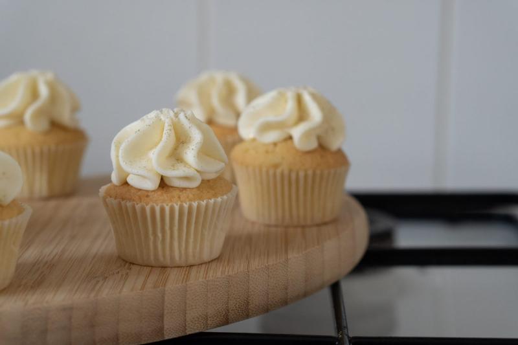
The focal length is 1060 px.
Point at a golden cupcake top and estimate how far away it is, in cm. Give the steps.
Pixel: (169, 193)
Edges: (103, 195), (232, 188)
Apparent size = sqrt((232 - 103)^2 + (195 - 188)^2) = 129 px
True size ≈ 6.4 cm
Distance = focal length * true size / apparent size = 1060 * 6.4 / 129 = 52.6 cm
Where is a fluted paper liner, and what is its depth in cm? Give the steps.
Pixel: (169, 230)
Edges: (112, 231), (228, 227)
Apparent size = sqrt((228 - 112)^2 + (231 - 227)^2) = 116 px
True size ≈ 5.7 cm
Distance = focal length * true size / apparent size = 1060 * 5.7 / 116 = 52.1 cm
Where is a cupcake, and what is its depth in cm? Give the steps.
Pixel: (168, 190)
Edges: (164, 109), (171, 265)
Apparent size = sqrt((171 - 164)^2 + (265 - 109)^2) = 156 px
True size ≈ 7.9 cm
Distance = focal length * true size / apparent size = 1060 * 7.9 / 156 = 53.7 cm
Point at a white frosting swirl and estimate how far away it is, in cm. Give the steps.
Pixel: (166, 151)
Edges: (111, 155), (221, 147)
Apparent size = sqrt((221 - 111)^2 + (155 - 147)^2) = 110 px
True size ≈ 5.6 cm
Distance = focal length * true size / apparent size = 1060 * 5.6 / 110 = 54.0 cm
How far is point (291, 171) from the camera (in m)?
0.598
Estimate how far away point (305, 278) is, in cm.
53.6
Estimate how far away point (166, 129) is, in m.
0.539
